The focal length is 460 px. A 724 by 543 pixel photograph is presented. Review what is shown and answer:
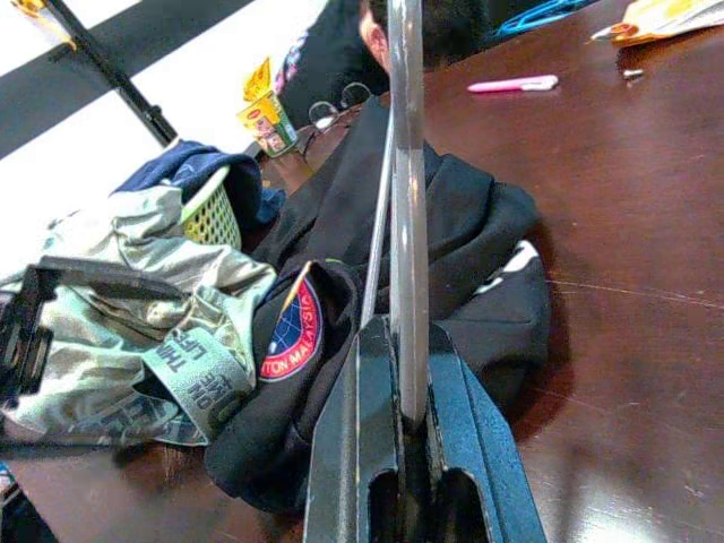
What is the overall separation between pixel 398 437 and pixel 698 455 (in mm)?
142

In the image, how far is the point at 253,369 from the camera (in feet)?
0.794

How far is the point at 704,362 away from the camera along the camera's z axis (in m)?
0.177

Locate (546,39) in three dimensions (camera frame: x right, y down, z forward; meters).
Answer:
(0.223, -0.275, 0.558)

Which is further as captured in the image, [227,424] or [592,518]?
[227,424]

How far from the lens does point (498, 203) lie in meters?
0.264

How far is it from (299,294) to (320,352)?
2.9 cm

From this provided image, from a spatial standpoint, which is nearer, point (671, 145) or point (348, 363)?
point (348, 363)

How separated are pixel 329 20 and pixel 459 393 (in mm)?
1214

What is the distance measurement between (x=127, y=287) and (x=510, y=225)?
8.71 inches

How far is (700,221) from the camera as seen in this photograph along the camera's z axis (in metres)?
0.231

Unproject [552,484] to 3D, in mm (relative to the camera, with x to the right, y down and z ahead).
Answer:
(70, 81, 170)

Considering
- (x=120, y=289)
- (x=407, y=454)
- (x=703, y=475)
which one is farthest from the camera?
(x=120, y=289)

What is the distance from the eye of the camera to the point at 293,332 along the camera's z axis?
0.219 meters

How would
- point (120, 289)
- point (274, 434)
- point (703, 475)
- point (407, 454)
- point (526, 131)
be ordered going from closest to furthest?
point (407, 454), point (703, 475), point (274, 434), point (120, 289), point (526, 131)

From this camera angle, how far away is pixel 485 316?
0.210m

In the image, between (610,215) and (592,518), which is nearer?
(592,518)

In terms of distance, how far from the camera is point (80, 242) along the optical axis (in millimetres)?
340

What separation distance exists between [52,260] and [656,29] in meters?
0.482

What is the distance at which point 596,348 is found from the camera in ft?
0.669

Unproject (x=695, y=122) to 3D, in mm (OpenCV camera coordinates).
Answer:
(210, -90, 291)

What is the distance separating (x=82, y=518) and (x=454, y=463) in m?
0.334

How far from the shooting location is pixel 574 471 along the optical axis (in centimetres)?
17.0
